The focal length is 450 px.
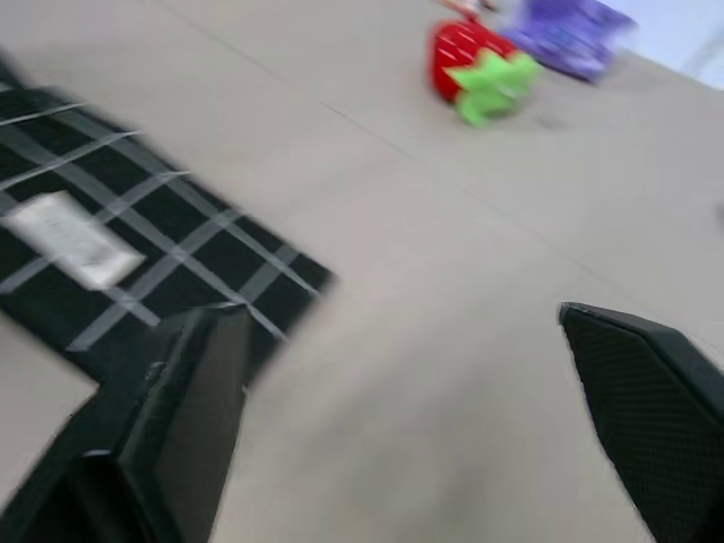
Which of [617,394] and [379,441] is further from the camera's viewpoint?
[379,441]

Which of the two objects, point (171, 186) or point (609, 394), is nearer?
point (609, 394)

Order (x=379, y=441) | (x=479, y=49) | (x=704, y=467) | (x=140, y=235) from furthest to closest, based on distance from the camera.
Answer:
(x=479, y=49), (x=140, y=235), (x=379, y=441), (x=704, y=467)

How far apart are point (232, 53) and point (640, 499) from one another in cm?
44.5

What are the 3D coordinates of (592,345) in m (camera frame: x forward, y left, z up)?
(0.090, -0.048, -0.015)

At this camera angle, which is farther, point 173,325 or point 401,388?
point 401,388

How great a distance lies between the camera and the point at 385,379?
220 mm

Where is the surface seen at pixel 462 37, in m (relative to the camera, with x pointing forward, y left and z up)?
(0.373, -0.089, 0.198)

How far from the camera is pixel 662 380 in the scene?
0.225 feet

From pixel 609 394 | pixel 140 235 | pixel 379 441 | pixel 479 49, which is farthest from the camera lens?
pixel 479 49

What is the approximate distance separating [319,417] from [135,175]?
0.617 feet

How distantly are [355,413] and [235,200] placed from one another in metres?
0.155

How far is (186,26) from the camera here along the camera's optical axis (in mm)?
428

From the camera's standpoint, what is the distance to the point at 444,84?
38.3 centimetres

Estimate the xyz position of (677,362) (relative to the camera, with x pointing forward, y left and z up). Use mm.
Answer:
(68, -49, -14)

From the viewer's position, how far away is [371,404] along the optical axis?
0.687 feet

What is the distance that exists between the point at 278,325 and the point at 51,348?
0.106 m

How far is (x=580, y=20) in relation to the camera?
0.439m

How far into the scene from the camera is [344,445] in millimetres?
193

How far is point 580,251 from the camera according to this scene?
0.304m

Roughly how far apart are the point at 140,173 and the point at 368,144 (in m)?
0.166

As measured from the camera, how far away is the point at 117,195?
264 mm

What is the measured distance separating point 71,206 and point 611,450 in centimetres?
28.3
